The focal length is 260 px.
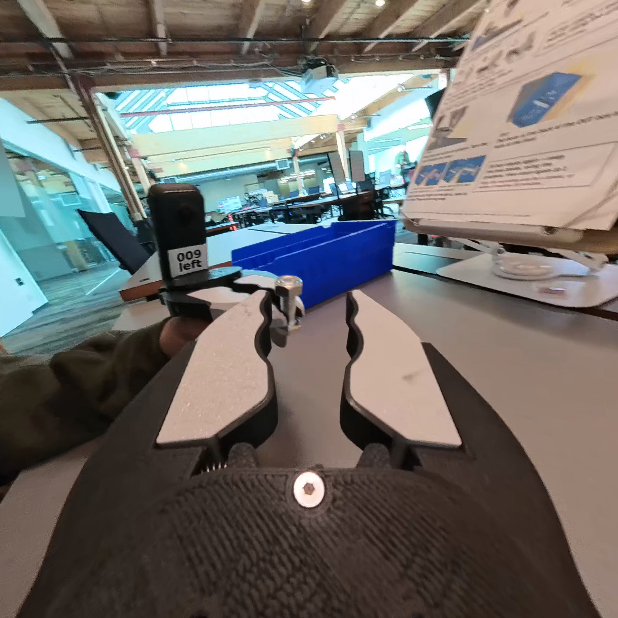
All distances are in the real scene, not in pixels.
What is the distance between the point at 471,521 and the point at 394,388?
33 mm

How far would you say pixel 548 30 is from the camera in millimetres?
307

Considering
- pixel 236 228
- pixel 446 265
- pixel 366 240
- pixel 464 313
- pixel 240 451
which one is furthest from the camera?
pixel 236 228

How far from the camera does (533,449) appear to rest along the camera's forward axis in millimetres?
173

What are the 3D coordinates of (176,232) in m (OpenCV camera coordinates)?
(-0.119, -0.069, 0.234)

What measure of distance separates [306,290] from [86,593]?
40.4 cm

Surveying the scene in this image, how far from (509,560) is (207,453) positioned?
0.060 metres

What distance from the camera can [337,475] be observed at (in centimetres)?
5.2

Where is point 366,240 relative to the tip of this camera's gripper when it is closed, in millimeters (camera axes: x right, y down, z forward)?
(104, -117, 328)

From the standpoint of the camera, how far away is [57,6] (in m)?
2.986

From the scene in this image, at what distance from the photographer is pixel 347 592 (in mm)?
39

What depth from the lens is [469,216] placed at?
0.343m

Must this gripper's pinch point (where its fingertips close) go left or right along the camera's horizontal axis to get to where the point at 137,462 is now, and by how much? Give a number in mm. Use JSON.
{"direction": "left", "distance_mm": 38}

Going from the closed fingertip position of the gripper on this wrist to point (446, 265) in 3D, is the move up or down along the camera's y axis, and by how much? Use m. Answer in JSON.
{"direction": "up", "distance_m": 0.080}

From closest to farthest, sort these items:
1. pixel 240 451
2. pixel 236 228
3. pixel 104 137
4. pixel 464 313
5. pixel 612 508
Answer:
1. pixel 240 451
2. pixel 612 508
3. pixel 464 313
4. pixel 236 228
5. pixel 104 137

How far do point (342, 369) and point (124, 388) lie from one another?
0.225 m

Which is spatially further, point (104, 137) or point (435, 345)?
point (104, 137)

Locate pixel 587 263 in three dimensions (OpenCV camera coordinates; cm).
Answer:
(36.7, -6.0, 34.1)

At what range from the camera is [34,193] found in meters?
4.260

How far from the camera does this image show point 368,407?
7.0cm

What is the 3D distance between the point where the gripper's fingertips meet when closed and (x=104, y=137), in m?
5.582

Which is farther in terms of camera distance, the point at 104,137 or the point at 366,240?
the point at 104,137

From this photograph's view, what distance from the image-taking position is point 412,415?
68 mm

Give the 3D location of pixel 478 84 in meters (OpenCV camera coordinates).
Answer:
(0.247, -0.328, 0.379)

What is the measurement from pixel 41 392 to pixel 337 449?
0.288 m

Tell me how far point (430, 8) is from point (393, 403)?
6.964m

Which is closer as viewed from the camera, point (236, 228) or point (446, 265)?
point (446, 265)
